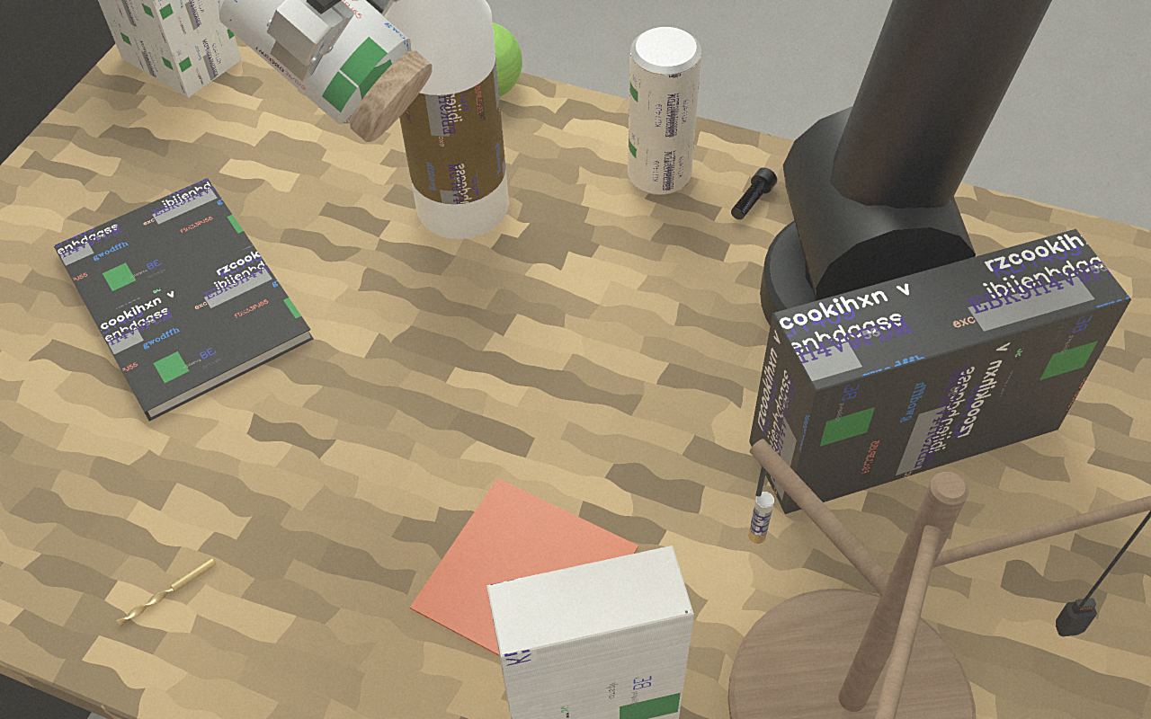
Could you estimate how far the jar seen at column 351, row 71 is from the camera? Measure in m.

The camera sees the jar seen at column 351, row 71 at a depth of 0.648 metres.

What's the 3D distance the surface at column 575, row 637 to the book seen at column 182, row 297? Measure in m.

The Euclidean distance from the surface at column 575, row 637 to the book seen at column 182, row 297 measures 0.493 metres.

Farther one, the book seen at column 182, row 297 or the box seen at column 595, row 639?

Of the two, the book seen at column 182, row 297 and the box seen at column 595, row 639, the farther is the book.

which of the surface at column 887, row 55 and the surface at column 1146, row 395 does the camera see from farther away

Between the surface at column 887, row 55 and the surface at column 1146, row 395, the more distant from the lens is the surface at column 1146, row 395.

